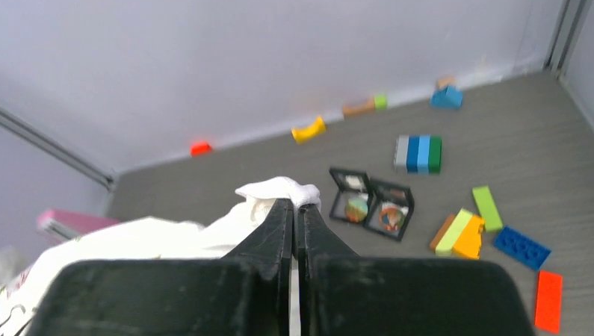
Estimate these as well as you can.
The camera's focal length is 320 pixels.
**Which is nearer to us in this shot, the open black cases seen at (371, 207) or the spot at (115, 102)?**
Looking at the open black cases seen at (371, 207) and the spot at (115, 102), the camera sits closer to the open black cases seen at (371, 207).

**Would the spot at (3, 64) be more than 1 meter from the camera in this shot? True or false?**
false

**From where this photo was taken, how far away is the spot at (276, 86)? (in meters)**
From the viewpoint of this photo, the spot at (276, 86) is 0.710 meters away.

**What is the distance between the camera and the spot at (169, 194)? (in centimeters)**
From the viewpoint of this photo, the spot at (169, 194) is 83.4 centimeters away.

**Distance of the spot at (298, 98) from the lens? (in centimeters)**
Relative to the camera, the spot at (298, 98) sits at a depth of 73.9 centimeters.

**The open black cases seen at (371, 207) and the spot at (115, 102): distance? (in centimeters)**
The Euclidean distance from the open black cases seen at (371, 207) to the spot at (115, 102) measures 62.7 centimeters.

